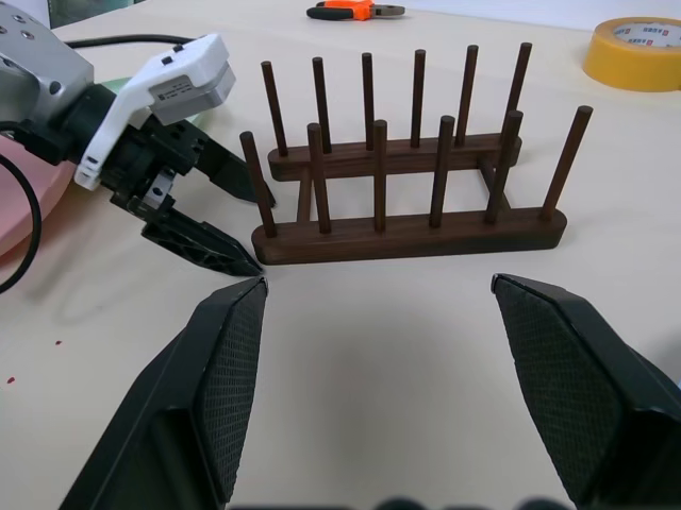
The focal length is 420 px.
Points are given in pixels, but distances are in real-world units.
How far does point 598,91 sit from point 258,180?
38.0 centimetres

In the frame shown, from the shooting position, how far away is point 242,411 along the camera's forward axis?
8.0cm

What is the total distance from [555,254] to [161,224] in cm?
25.2

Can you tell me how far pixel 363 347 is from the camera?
0.779 ft

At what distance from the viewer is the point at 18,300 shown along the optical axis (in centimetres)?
28.0

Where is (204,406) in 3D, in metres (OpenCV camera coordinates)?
(-0.019, 0.022, 0.063)

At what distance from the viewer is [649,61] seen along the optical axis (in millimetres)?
406

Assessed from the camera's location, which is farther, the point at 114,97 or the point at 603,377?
the point at 114,97

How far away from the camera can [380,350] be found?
235mm

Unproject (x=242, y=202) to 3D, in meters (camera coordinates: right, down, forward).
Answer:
(-0.074, -0.043, 0.336)

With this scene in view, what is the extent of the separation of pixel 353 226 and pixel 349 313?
63 mm

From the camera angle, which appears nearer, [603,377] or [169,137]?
[603,377]

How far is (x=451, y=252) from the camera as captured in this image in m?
0.28

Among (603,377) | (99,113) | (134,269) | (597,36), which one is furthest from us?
(597,36)

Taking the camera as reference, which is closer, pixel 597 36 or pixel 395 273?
pixel 395 273

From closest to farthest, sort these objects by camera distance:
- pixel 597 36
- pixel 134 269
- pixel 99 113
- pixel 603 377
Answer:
pixel 603 377 < pixel 99 113 < pixel 134 269 < pixel 597 36

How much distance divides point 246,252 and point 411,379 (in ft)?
0.44

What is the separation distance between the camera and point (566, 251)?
27.9 centimetres

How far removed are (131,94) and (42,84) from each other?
0.160 ft

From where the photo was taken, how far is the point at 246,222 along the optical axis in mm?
319

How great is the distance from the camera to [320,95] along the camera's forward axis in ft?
1.03

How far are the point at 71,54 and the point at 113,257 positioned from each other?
5.25 inches

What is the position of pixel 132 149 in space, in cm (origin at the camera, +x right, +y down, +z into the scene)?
(-11.3, -6.0, 23.5)
